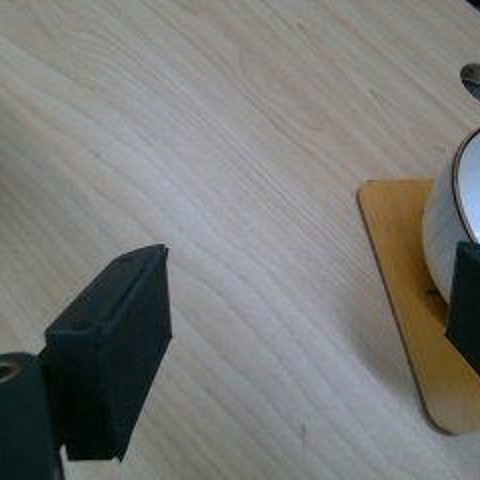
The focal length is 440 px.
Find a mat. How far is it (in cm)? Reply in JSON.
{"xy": [403, 291], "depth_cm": 22.4}
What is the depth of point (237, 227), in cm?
22.2
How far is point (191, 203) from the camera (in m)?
0.22
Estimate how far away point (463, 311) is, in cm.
9.5
